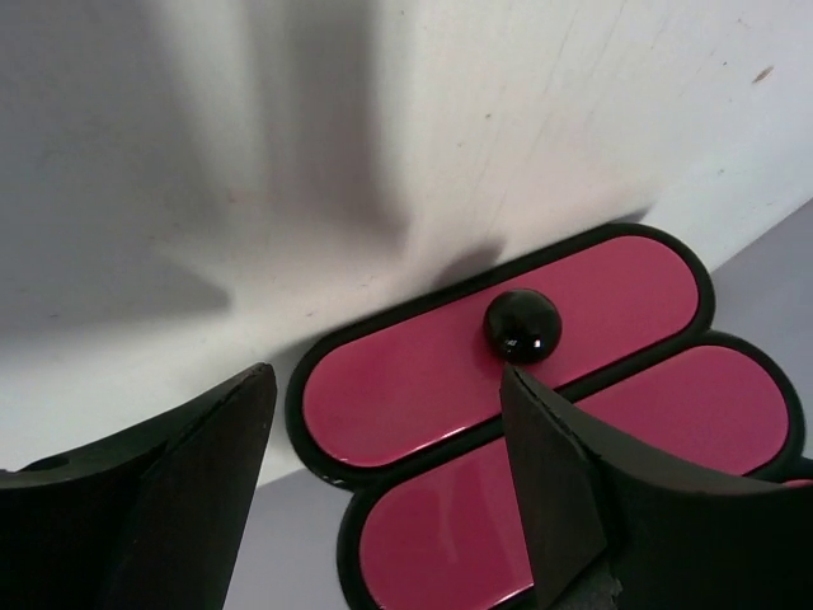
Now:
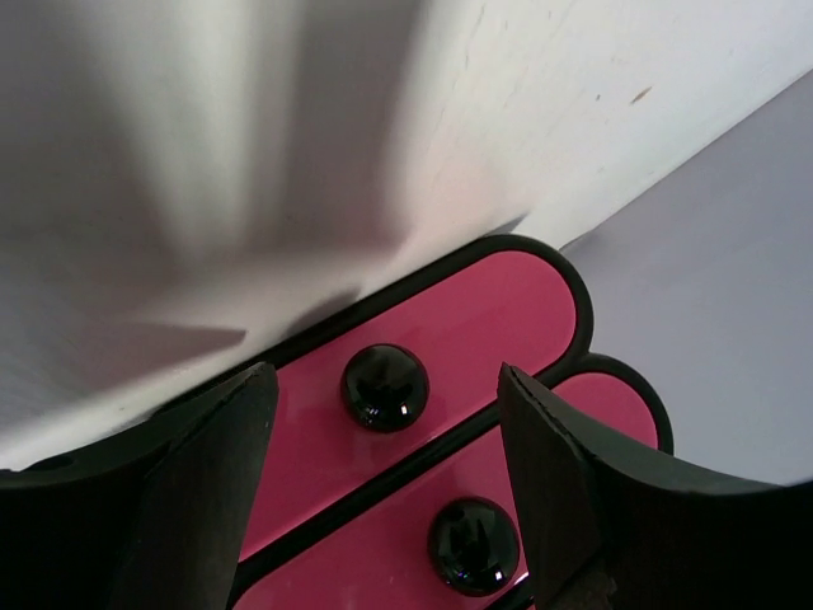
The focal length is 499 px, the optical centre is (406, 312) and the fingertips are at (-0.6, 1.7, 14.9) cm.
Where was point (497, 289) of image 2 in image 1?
[621, 266]
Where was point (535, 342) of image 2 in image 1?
[658, 314]
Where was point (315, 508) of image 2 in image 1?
[458, 426]
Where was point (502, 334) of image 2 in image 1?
[627, 305]
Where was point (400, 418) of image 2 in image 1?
[534, 351]
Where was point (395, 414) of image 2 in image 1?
[529, 347]
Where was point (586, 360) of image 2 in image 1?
[708, 335]
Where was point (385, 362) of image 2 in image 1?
[523, 304]
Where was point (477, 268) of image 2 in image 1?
[603, 247]
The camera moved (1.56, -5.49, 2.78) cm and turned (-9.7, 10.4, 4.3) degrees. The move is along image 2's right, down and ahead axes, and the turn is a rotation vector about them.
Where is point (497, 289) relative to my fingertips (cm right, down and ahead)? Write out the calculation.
Same point in image 1: (621, 266)
Lens distortion: small
Without the rotation = (621, 266) rotated by (9.7, -10.4, -4.3) degrees = (518, 171)
Shift in y = 171 - 289 = -118 px
Pixels from centre = 171 - 312 = -141 px
Depth = (focal length × move down - pixels from centre × move ahead) / shift = (499 × (-5.49) - (-141) × 2.78) / (-118) = (-2739.51 - (-391.98)) / (-118) = -2347.53 / (-118) = 19.9 cm
Right of the camera = (x - centre x) × depth / focal length = (497 - 406) × 19.9 / 499 = 3.6 cm
Down from the camera = (y - centre y) × depth / focal length = (289 - 312) × 19.9 / 499 = -0.9 cm
Offset = (right, down, depth) - fingertips = (3.6, -0.9, 19.9) - (-0.6, 1.7, 14.9) = (4.2, -2.6, 5.0) cm
Would closing now pinch that exact spot? no
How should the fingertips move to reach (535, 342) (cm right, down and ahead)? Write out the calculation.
Same point in image 1: (658, 314)
Lens distortion: small
Without the rotation = (658, 314) rotated by (9.7, -10.4, -4.3) degrees = (552, 217)
Shift in y = 217 - 342 = -125 px
Pixels from centre = 217 - 312 = -95 px
Depth = (focal length × move down - pixels from centre × move ahead) / shift = (499 × (-5.49) - (-95) × 2.78) / (-125) = (-2739.51 - (-264.1)) / (-125) = -2475.41 / (-125) = 19.8 cm
Right of the camera = (x - centre x) × depth / focal length = (535 - 406) × 19.8 / 499 = 5.1 cm
Down from the camera = (y - centre y) × depth / focal length = (342 - 312) × 19.8 / 499 = 1.2 cm
Offset = (right, down, depth) - fingertips = (5.1, 1.2, 19.8) - (-0.6, 1.7, 14.9) = (5.7, -0.5, 4.9) cm
Would closing now pinch that exact spot? no
